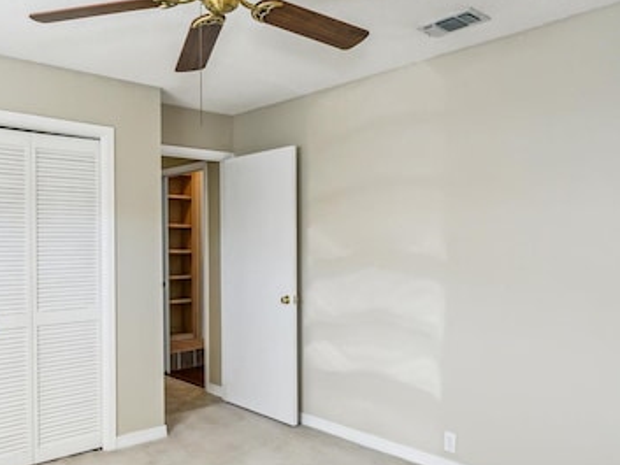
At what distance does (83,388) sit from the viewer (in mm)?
3385

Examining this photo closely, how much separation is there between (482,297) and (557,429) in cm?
76

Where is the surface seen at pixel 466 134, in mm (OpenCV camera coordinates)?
(867, -554, 3364)

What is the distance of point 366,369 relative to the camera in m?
3.78

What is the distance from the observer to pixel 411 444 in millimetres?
3503

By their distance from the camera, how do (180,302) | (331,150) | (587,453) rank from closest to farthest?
(587,453) → (331,150) → (180,302)

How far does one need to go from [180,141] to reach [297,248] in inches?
50.3

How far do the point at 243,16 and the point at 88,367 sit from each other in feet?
7.65

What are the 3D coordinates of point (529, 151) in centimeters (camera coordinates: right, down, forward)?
(112, -41, 312)

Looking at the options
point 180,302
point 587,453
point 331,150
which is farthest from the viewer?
point 180,302

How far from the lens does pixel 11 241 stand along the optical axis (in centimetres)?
309

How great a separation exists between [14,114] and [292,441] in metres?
2.75

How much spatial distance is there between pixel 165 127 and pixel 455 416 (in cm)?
291

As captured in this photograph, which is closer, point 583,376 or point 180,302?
point 583,376

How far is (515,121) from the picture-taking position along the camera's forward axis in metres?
3.18

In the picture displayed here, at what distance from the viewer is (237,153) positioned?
475 centimetres

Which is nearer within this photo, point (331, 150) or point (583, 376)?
point (583, 376)

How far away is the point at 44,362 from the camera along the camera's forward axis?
127 inches

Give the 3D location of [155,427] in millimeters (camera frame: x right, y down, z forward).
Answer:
(-1078, 1356, 3666)

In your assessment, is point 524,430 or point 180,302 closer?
point 524,430

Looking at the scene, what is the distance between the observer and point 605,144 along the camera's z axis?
2879mm

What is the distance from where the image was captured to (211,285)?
494 cm

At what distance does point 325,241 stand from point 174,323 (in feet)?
9.68
